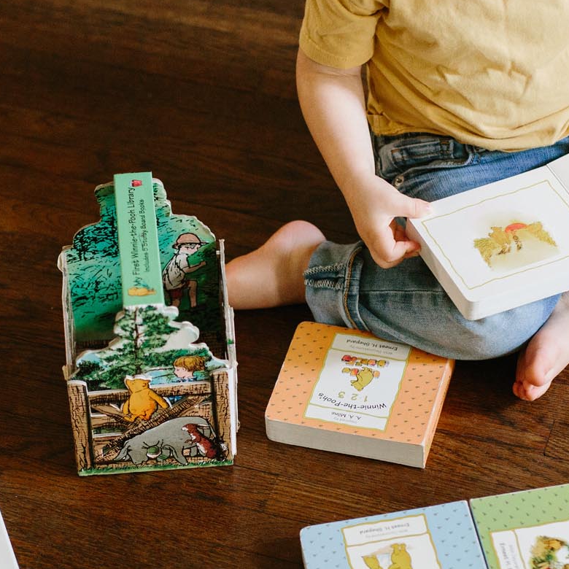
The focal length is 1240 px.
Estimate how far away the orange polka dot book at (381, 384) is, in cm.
108.9
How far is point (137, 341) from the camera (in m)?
1.035
